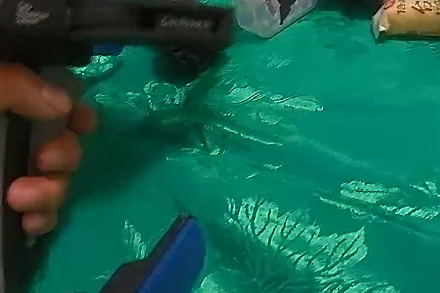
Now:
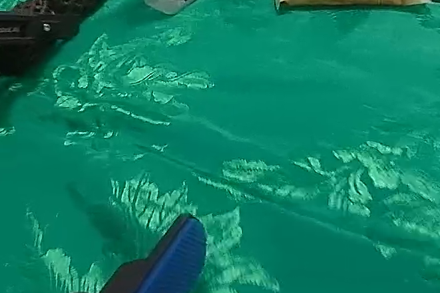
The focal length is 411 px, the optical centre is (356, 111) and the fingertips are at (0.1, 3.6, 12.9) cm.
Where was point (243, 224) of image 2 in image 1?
[368, 242]
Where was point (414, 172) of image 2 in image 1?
out of view
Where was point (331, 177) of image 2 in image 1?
out of view
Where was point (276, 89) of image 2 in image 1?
[386, 115]
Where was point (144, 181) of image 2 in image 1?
[263, 199]
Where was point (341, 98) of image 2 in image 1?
out of view
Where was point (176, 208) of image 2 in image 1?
[299, 226]
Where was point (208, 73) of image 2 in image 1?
[315, 97]
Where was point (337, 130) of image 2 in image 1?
out of view
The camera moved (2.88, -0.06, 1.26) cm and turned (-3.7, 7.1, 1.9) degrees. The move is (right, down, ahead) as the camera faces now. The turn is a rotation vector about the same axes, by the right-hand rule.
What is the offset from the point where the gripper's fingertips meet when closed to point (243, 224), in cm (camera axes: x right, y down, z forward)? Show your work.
Same point in image 1: (368, 242)
Lens distortion: too large to triangulate
Depth by eye ≈ 14.6 cm
Right of the camera ≈ -4.3 cm
Down from the camera ≈ 4.2 cm
From the fingertips = (right, down, depth) − fingertips = (-4.3, 4.2, 14.6) − (0.1, 3.6, 12.9) = (-4.4, 0.6, 1.7) cm
Would closing now pinch that exact spot? maybe
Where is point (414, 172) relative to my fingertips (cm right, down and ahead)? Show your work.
Same point in image 1: out of view, so can't triangulate
Depth by eye ≈ 16.2 cm
Right of the camera = (x − centre x) × depth / focal length = (414 − 356) × 16.2 / 411 = 2.3 cm
Down from the camera = (y − centre y) × depth / focal length = (172 − 111) × 16.2 / 411 = 2.4 cm
From the fingertips = (right, down, depth) − fingertips = (2.3, 2.4, 16.2) − (0.1, 3.6, 12.9) = (2.2, -1.2, 3.3) cm
Would closing now pinch that exact spot? no
